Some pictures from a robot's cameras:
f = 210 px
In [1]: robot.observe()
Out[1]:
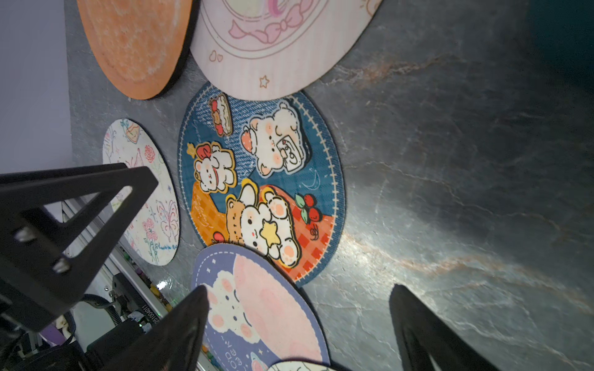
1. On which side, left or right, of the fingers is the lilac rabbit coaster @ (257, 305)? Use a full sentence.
With respect to the fingers, the lilac rabbit coaster @ (257, 305) is located on the left.
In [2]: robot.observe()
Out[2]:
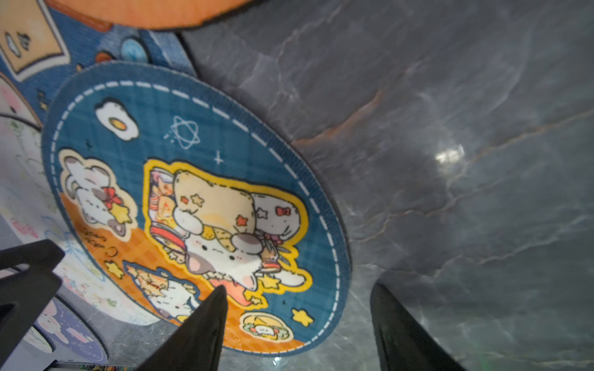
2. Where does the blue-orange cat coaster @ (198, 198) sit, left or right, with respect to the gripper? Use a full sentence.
In the photo, the blue-orange cat coaster @ (198, 198) is found to the left of the gripper.
